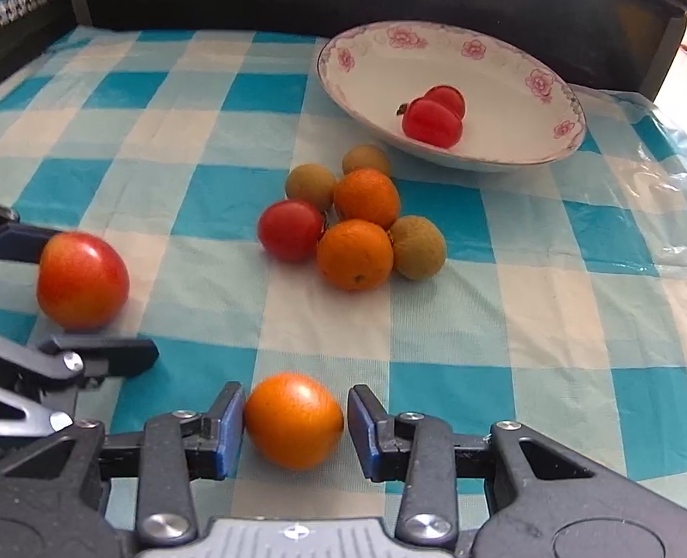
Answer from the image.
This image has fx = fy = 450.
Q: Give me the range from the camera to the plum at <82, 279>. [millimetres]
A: 154
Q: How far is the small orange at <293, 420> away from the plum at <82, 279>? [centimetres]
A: 10.1
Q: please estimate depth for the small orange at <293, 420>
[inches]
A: 4.9
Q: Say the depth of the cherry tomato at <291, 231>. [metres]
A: 0.199
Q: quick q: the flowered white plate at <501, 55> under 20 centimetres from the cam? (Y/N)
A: N.
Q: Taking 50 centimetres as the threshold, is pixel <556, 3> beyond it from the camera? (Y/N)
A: N.
